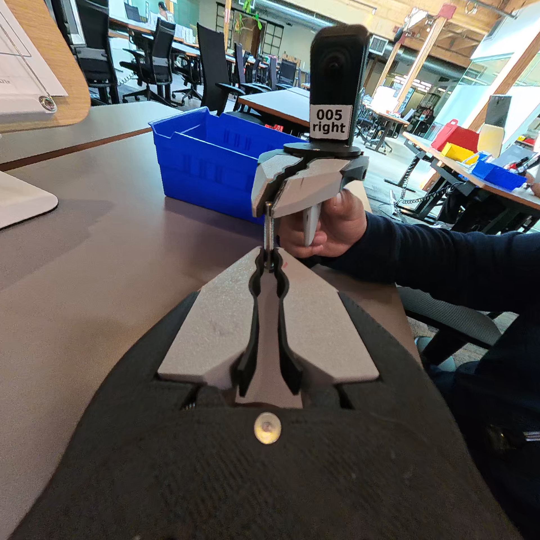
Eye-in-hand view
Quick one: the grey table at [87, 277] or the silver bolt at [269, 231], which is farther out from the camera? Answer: The grey table
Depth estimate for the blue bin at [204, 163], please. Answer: ~314mm
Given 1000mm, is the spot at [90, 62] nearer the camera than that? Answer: No
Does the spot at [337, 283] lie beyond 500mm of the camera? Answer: No
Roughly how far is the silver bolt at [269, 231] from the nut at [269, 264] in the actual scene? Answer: ~20mm
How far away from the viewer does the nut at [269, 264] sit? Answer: ~135mm
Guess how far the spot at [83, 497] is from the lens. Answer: ~41mm
